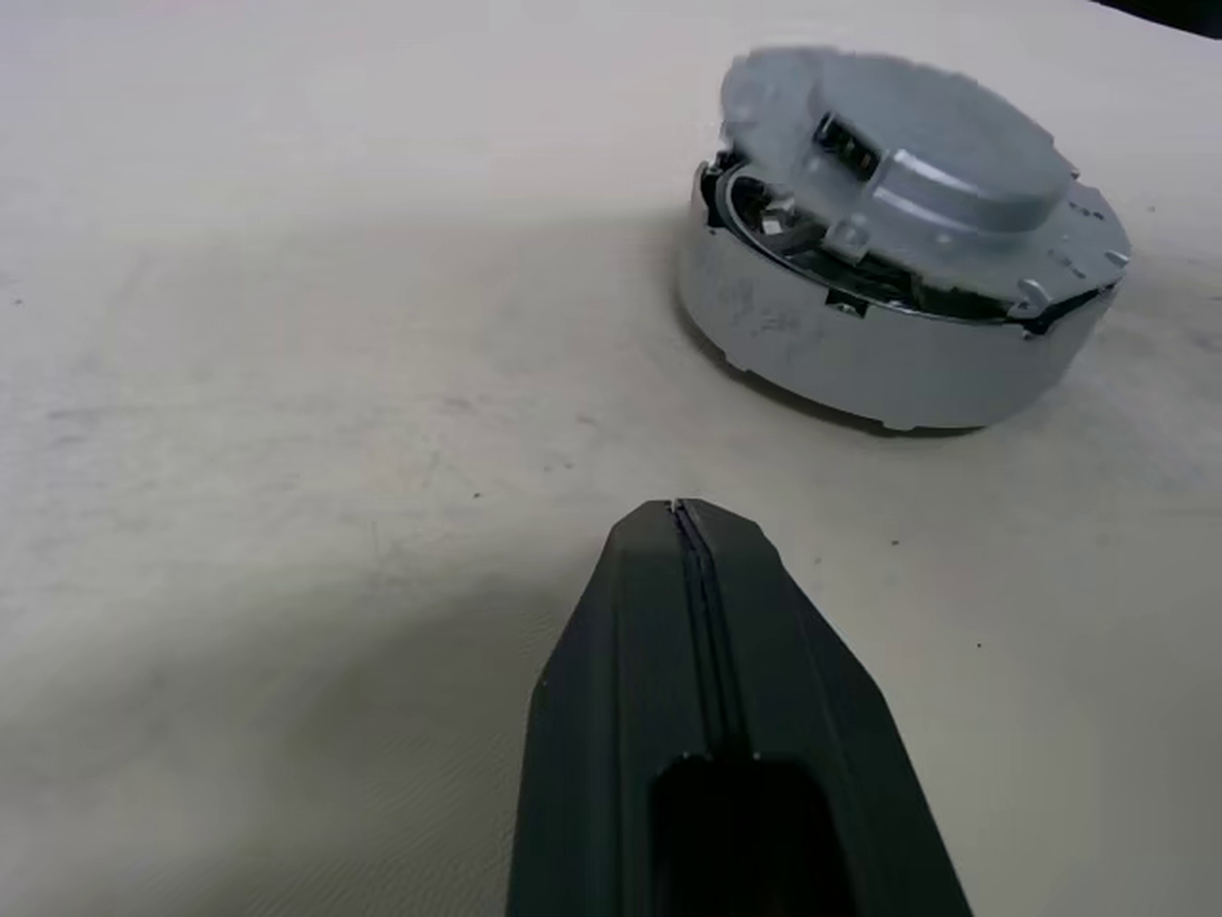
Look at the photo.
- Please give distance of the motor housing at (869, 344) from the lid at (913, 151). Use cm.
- 3.5 cm
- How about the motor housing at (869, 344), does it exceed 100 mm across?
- no
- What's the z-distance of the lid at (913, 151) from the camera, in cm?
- 13.2 cm
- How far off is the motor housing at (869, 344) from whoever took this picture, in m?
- 0.137 m
